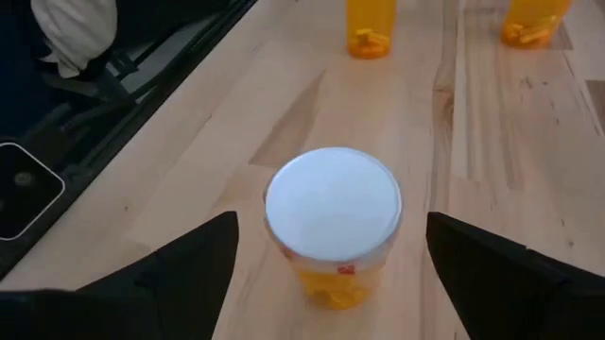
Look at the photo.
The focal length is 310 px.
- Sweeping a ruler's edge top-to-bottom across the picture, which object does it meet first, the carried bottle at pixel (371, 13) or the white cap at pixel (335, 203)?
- The carried bottle.
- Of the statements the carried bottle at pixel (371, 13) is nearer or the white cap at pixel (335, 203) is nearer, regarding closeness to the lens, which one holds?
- The white cap is nearer.
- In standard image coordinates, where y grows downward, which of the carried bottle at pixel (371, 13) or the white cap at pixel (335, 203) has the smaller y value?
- The carried bottle.
